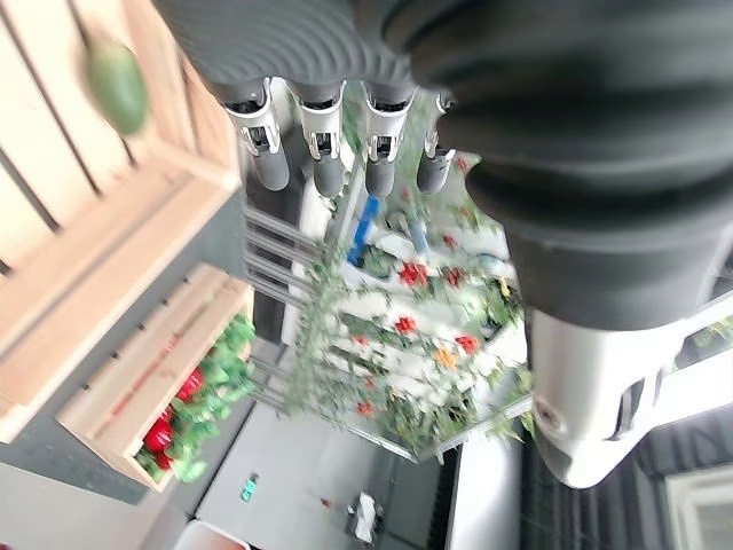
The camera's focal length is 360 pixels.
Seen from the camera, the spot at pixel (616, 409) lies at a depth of 10.3cm.
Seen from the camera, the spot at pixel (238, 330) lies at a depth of 73.9cm.
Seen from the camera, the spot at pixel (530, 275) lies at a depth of 7.7cm.
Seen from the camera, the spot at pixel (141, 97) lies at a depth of 37.7cm.
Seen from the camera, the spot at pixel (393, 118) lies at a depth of 14.1cm.
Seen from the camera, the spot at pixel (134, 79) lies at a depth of 35.9cm.
